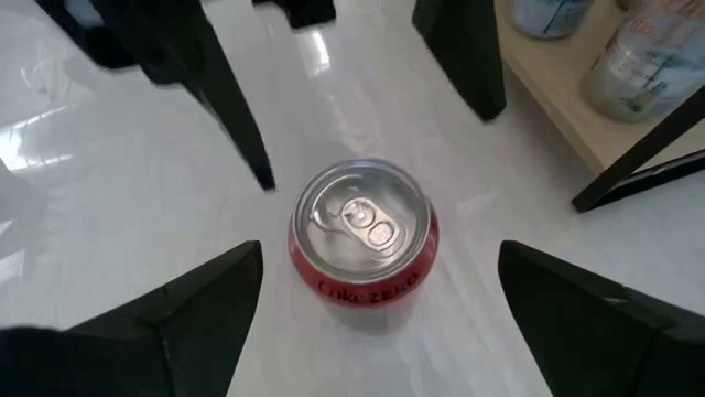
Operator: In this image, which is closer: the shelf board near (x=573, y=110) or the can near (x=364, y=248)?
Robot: the can
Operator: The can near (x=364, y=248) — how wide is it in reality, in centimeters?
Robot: 5.9cm
